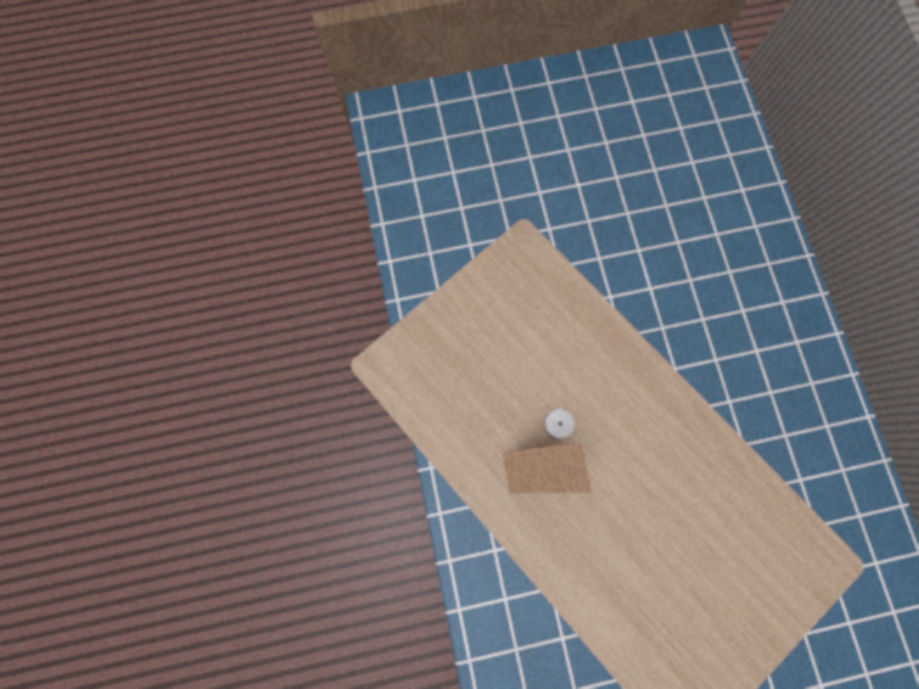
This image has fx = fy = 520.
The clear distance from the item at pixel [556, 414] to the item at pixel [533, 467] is 0.007 meters.
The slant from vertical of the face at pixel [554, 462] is 27°.
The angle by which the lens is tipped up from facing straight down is 12°.
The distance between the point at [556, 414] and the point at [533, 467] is 0.083 meters.
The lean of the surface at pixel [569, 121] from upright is 90°.
